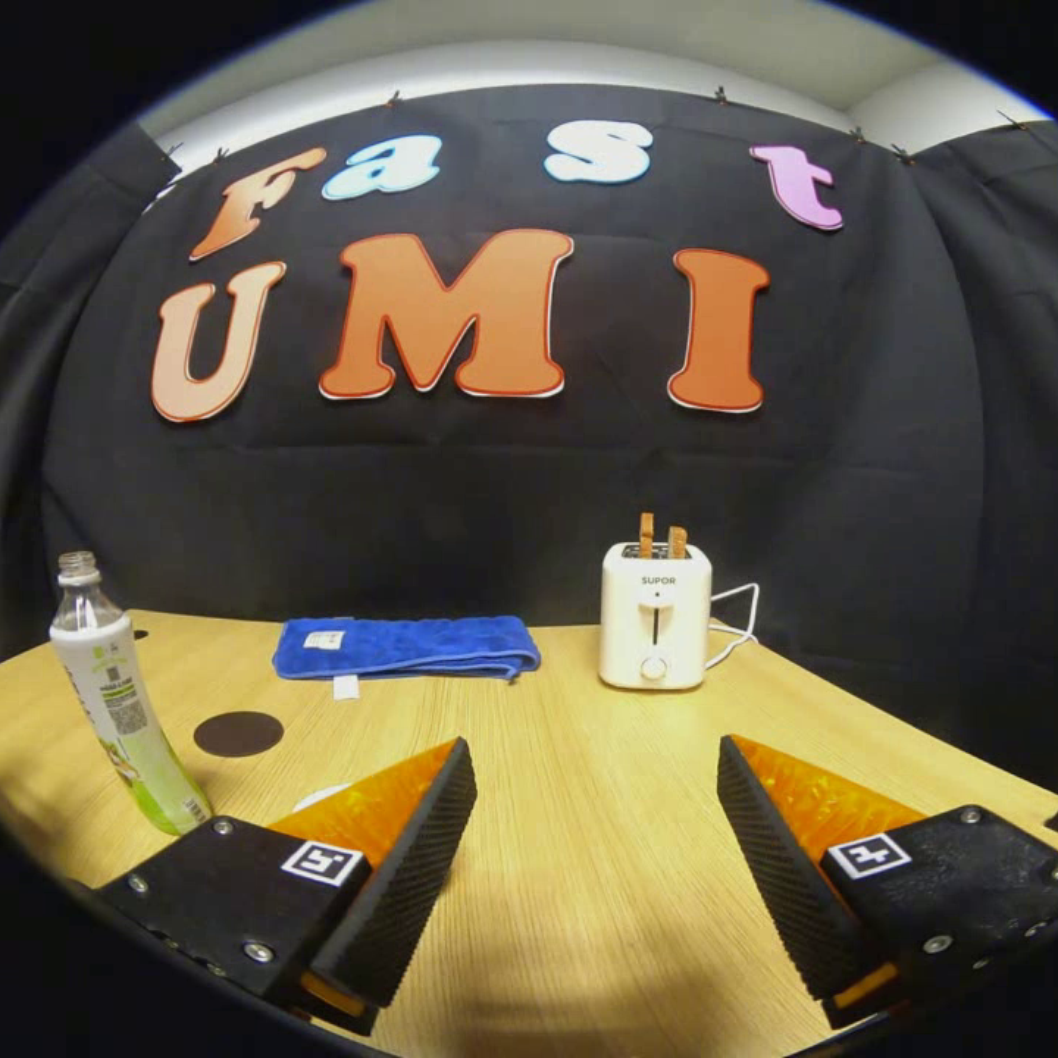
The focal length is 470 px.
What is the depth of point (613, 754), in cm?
38.8
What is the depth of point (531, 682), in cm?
56.3
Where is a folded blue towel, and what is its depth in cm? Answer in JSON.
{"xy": [403, 647], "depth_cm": 59.6}
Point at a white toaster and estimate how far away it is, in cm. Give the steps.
Position in the image: (654, 616)
Edges: (602, 614), (709, 617)
Size in pixels = sqrt((709 - 602)**2 + (617 - 614)**2) = 107 px
Physical size ~ 12.6 cm
Depth = focal length * physical size / size in pixels = 470 * 12.6 / 107 = 55.3 cm
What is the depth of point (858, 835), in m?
0.07
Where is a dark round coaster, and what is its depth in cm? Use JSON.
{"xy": [237, 731], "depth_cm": 34.3}
